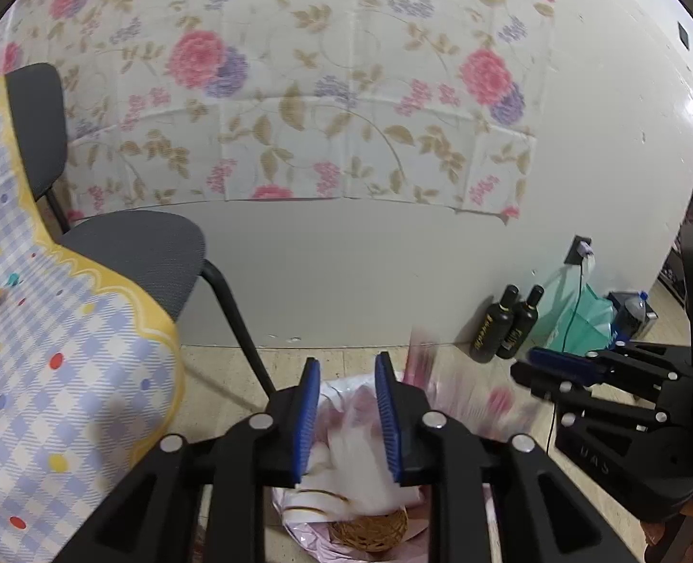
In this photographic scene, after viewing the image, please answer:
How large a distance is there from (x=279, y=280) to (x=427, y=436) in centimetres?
57.6

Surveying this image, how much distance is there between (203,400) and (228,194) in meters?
0.470

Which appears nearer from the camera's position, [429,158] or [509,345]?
[429,158]

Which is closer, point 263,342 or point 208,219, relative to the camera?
point 208,219

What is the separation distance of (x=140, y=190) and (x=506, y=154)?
725 millimetres

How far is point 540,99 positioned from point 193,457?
2.248ft

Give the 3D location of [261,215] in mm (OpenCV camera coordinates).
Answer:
(-159, -125, 529)

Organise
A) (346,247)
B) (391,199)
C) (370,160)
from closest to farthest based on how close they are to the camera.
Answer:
(370,160), (391,199), (346,247)

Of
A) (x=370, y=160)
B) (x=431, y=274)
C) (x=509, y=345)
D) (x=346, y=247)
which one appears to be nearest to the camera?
(x=370, y=160)

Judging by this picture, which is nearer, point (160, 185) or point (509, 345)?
point (160, 185)

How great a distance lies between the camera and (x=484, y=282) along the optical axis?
67.4 centimetres

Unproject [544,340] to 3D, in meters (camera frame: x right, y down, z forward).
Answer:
(0.671, 0.190, 0.821)

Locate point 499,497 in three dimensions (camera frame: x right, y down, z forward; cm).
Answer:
(4.1, 5.7, 5.5)

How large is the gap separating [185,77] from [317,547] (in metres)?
0.668

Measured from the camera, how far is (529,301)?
0.672m

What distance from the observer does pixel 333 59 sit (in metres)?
0.374

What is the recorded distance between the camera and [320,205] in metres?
0.530

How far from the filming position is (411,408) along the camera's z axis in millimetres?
86

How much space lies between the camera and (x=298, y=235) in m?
0.562

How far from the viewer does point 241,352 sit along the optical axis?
28.74 inches

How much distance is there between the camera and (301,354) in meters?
0.745

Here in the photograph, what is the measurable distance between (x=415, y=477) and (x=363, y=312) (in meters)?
0.636

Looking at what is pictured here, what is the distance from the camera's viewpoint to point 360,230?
0.568 meters
